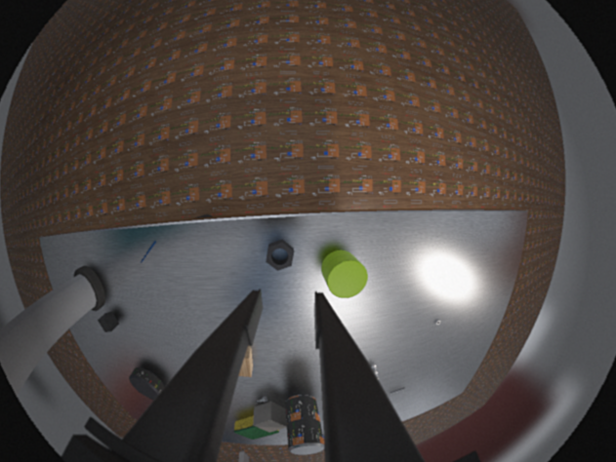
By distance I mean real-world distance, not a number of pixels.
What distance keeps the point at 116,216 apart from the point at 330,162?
1.29 metres

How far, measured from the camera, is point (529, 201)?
1.24 metres

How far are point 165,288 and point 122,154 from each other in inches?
45.73

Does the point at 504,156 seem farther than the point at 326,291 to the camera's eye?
Yes

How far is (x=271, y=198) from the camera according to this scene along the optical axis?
0.98 meters

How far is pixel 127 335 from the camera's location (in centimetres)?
26.1

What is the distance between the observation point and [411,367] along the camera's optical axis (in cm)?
35.2

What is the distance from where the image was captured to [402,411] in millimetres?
408

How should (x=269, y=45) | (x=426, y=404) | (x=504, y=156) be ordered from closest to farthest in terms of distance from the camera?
(x=426, y=404) < (x=269, y=45) < (x=504, y=156)

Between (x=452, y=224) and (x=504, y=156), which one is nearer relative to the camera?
(x=452, y=224)

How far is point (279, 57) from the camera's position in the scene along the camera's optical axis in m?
0.82

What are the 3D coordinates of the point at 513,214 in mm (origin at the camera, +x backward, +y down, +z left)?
(-311, -38, -479)

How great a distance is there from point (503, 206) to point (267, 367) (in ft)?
6.47

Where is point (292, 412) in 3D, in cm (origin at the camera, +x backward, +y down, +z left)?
(-28.4, 34.3, 2.9)

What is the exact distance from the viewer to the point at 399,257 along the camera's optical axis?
28.6cm

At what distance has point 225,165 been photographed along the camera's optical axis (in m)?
0.92

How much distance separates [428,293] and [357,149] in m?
0.85

